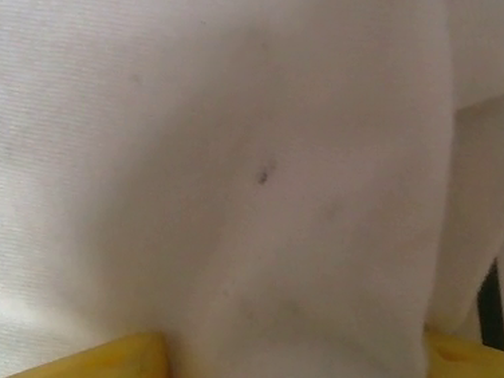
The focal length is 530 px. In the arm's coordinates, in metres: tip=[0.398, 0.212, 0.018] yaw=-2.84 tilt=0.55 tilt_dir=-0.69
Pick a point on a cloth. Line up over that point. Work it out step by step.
Cloth: at (237, 97)
Going straight down, the gripper lands at: (278, 359)
Gap right in the picture: about -0.004 m
Gap up in the picture: about 0.046 m
Picture right, in the arm's axes = (cos(yaw), sin(yaw)) = (cos(-2.84), sin(-2.84)) = (-0.955, -0.297)
Picture up, in the arm's axes = (-sin(yaw), cos(yaw)) = (0.297, -0.955)
Move = gap right * picture right + gap up * picture up = -0.004 * (-0.955, -0.297) + 0.046 * (0.297, -0.955) = (0.017, -0.043) m
Goal = tip + move = (0.398, 0.212) + (0.017, -0.043) = (0.415, 0.169) m
Length of the move = sqrt(0.017^2 + (-0.043)^2) = 0.046 m
Lined up already (within 0.02 m)? 0.046 >= 0.02, so no
